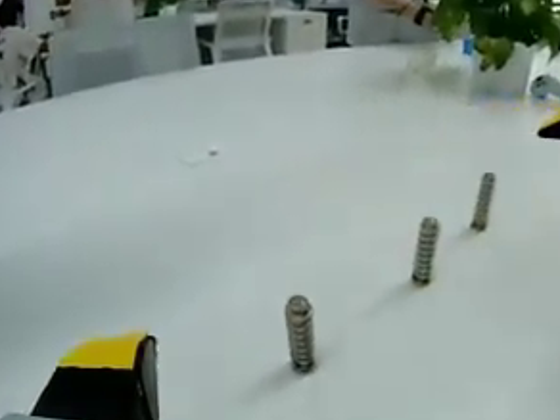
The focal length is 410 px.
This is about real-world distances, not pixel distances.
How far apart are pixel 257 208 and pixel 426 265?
18.9 centimetres

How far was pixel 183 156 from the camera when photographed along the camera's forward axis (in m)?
0.55

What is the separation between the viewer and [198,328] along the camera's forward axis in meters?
0.28

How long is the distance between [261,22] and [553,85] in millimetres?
2463

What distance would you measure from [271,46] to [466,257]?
3016 mm

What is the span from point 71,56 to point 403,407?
3.541 ft

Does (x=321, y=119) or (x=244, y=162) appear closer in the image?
(x=244, y=162)

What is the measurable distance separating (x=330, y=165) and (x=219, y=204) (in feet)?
0.50

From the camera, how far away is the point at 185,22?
1.08 metres

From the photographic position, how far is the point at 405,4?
4.126 feet

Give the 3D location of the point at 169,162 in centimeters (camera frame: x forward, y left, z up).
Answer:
(53.4, 15.1, 5.9)

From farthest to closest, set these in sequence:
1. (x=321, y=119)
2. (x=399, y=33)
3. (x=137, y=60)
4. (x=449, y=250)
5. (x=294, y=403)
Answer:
(x=399, y=33)
(x=137, y=60)
(x=321, y=119)
(x=449, y=250)
(x=294, y=403)

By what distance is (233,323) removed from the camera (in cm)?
28.3

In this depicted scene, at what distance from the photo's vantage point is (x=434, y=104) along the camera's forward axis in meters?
0.71

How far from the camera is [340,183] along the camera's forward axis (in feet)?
1.49

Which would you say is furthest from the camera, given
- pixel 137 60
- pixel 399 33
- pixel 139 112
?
pixel 399 33

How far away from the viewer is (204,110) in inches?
28.96

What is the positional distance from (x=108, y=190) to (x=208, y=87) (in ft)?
1.61

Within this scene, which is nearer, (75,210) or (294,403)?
(294,403)

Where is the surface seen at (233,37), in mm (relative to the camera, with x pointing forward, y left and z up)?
(2811, 403, 1238)

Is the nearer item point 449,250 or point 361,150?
point 449,250

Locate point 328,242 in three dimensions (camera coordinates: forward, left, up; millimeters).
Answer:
(359, -43, -29)

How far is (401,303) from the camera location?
28.3 centimetres
